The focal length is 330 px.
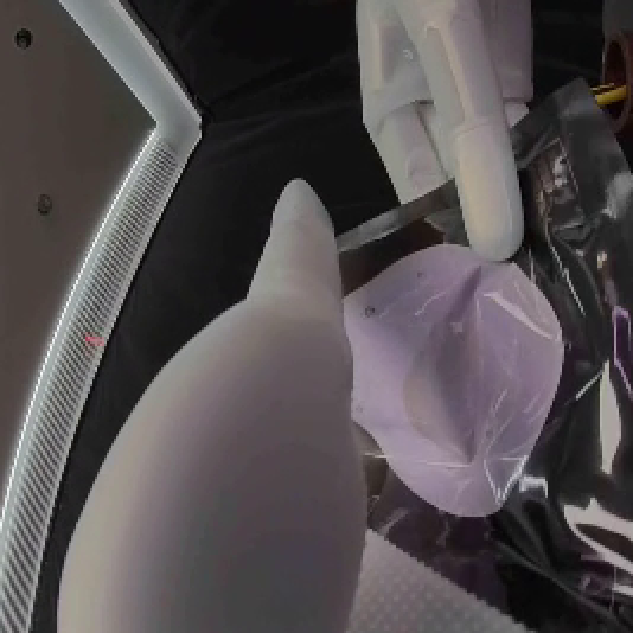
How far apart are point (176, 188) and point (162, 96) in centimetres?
35.1

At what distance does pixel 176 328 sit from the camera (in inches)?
38.67

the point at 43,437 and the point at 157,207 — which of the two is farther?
the point at 157,207

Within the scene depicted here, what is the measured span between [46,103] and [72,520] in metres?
1.239

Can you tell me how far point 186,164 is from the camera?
138.8 centimetres

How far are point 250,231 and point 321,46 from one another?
64.0cm

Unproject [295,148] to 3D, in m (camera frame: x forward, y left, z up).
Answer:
(1.066, 0.069, 0.466)

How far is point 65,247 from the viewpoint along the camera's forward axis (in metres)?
0.995

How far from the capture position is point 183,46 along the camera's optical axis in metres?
1.142

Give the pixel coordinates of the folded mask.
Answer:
(446, 373)

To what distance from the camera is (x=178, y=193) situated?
4.386 feet

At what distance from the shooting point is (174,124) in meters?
1.308

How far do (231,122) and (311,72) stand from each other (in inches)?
17.18

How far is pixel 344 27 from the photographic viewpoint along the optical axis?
985 mm

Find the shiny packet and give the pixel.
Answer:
(615, 408)

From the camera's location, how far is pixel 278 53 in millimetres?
1119

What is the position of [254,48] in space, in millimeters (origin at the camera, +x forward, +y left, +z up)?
(1114, 228, 854)
